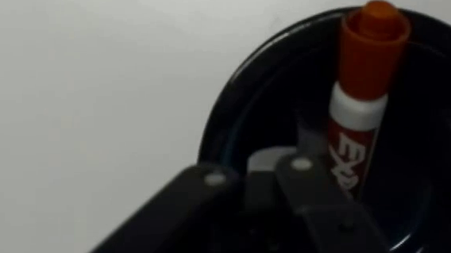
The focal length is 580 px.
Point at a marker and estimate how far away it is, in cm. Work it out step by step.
Position in the image: (375, 24)
Edges: (333, 88), (386, 104)
Size in the image = sqrt((386 - 333)^2 + (104 - 88)^2) = 55 px
Physical size ≈ 1.6 cm
Depth = focal length * physical size / size in the image = 580 * 1.6 / 55 = 16.9 cm
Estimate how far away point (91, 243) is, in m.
0.253
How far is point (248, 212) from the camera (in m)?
0.118
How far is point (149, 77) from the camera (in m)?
0.264
